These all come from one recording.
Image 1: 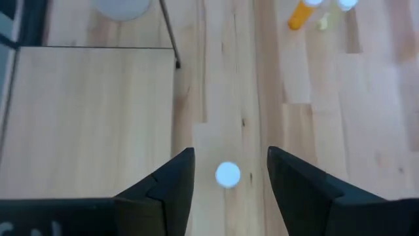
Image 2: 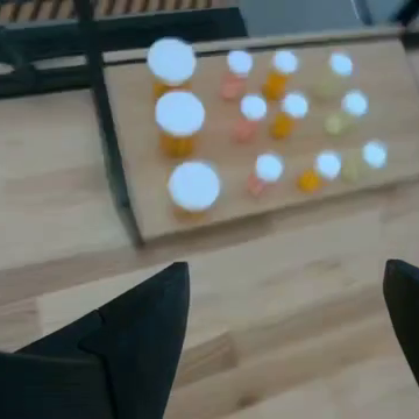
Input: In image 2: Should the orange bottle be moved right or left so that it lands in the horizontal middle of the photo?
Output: left
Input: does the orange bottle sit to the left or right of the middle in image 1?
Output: right
